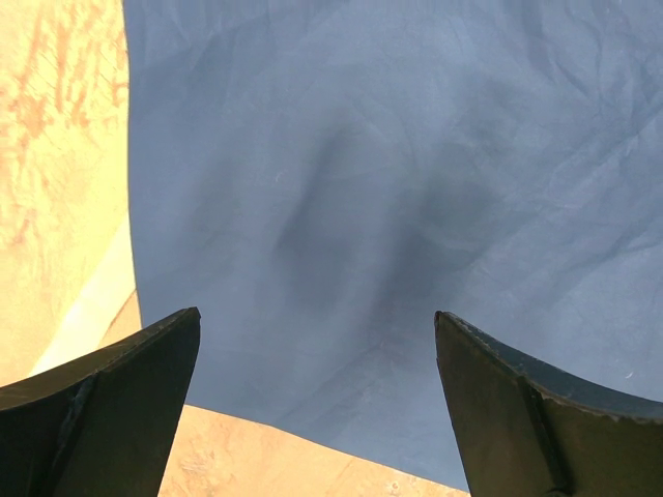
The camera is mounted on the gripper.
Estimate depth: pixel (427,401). 0.212 m
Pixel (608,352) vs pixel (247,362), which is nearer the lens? Pixel (608,352)
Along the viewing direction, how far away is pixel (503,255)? 0.186 m
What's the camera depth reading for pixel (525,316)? 0.192 m
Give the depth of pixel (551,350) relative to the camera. 0.194 m
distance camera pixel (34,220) 0.227 m
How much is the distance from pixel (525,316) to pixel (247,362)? 0.147 m
